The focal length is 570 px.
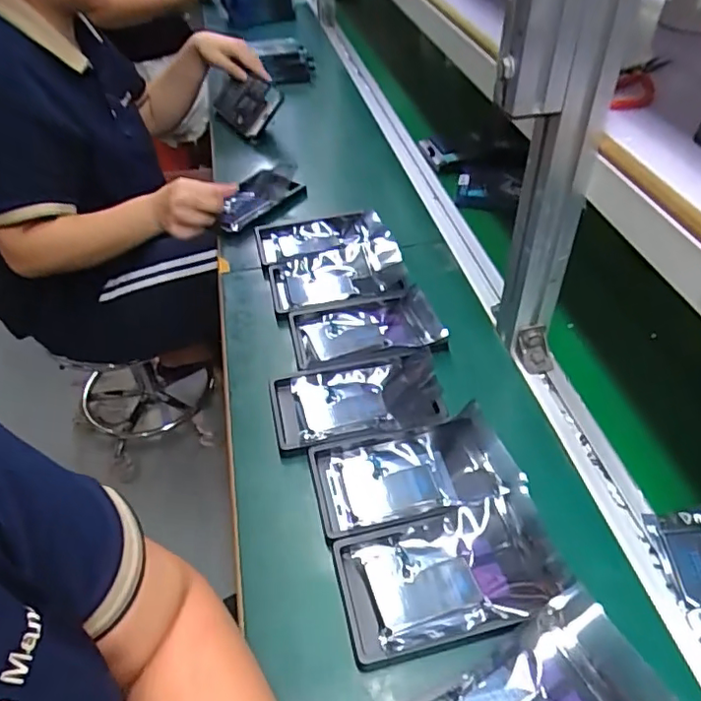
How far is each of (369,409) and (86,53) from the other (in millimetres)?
749

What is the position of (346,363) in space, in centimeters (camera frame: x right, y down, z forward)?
(-0.5, 1.4, 59.1)

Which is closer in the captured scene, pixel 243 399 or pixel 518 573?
pixel 518 573

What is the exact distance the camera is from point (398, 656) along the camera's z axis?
1.287ft

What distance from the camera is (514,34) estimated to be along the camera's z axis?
40.3 cm

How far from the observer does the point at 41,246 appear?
0.83 m

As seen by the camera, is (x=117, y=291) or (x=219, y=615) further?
(x=117, y=291)

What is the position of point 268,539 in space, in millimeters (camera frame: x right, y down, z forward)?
(-66, 151, 454)

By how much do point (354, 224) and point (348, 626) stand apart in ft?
1.65

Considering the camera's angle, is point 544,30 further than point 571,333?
No

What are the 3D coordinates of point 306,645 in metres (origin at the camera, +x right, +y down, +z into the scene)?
(-0.031, 0.207, 0.400)

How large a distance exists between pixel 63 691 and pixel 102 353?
90.0 centimetres

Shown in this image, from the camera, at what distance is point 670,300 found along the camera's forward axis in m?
0.58

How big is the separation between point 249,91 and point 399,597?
0.87 meters

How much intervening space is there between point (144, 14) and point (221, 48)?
0.37m

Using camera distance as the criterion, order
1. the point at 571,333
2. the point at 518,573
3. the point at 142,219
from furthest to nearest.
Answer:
the point at 142,219 → the point at 571,333 → the point at 518,573

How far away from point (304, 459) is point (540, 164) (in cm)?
32.7

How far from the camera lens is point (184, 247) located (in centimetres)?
97.2

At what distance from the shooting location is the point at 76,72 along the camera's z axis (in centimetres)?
81.4

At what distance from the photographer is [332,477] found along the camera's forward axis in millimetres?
499

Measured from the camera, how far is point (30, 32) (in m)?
0.80

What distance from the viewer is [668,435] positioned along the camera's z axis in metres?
0.79

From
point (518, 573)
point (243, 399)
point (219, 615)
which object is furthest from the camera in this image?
point (243, 399)
